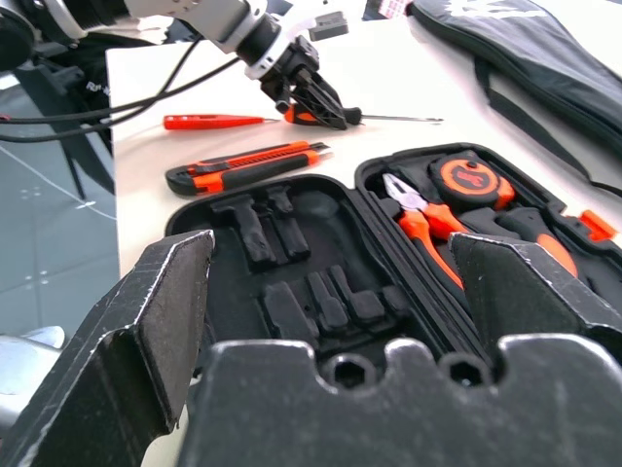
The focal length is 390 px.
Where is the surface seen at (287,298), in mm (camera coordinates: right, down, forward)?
(-14, 40, 241)

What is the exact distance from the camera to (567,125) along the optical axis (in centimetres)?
40.9

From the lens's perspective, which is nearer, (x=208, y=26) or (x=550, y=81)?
(x=208, y=26)

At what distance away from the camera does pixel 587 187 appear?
35.5 cm

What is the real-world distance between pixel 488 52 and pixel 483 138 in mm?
170

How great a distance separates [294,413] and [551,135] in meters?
0.457

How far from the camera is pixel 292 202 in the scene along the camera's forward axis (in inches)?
12.39

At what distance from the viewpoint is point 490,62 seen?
506 millimetres

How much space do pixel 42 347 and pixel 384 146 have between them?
41.0 cm

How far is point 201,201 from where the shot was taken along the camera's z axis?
0.294m

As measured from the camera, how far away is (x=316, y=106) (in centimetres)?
40.2

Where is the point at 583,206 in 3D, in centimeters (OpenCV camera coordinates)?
(23.5, -2.3, 33.4)

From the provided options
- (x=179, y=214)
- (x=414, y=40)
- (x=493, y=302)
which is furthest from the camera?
(x=414, y=40)

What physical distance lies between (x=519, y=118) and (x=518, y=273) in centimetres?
42.3

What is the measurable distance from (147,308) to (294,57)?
0.348 m

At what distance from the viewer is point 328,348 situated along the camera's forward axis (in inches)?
9.03

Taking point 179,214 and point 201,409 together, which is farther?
point 179,214

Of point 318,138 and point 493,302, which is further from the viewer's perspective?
point 318,138

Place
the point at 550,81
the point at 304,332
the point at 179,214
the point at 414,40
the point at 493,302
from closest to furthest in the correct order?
the point at 493,302
the point at 304,332
the point at 179,214
the point at 550,81
the point at 414,40

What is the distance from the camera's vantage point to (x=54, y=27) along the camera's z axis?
0.288 meters

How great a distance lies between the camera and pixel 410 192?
31.2 centimetres

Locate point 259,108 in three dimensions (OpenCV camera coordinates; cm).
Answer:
(-6.0, -14.7, 45.2)

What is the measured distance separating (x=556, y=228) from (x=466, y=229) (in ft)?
0.223
